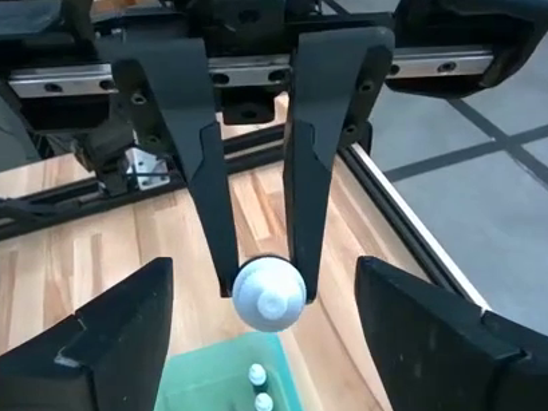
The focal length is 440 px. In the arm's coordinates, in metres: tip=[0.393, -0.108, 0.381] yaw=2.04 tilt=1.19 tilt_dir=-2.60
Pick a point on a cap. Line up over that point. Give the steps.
Cap: at (263, 398)
Spot straight below the gripper: (273, 279)
Offset right in the picture ~ -0.041 m
Offset up in the picture ~ 0.117 m, after correcting for the viewing angle (in raw pixels, the point is below the landing spot)
Picture right, in the arm's axes = (cos(yaw), sin(yaw)) = (cos(2.04), sin(2.04)) = (-0.452, 0.892)
Picture up, in the arm's axes = (-sin(yaw), cos(yaw)) = (-0.892, -0.452)
Move = offset right * picture right + offset up * picture up = -0.041 * (-0.452, 0.892) + 0.117 * (-0.892, -0.452) = (-0.086, -0.089) m
New position = tip + move = (0.393, -0.108) + (-0.086, -0.089) = (0.307, -0.197) m
Distance to move = sqrt((-0.086)**2 + (-0.089)**2) = 0.124 m
Lined up before the move (within 0.02 m)? 0.124 >= 0.02, so no
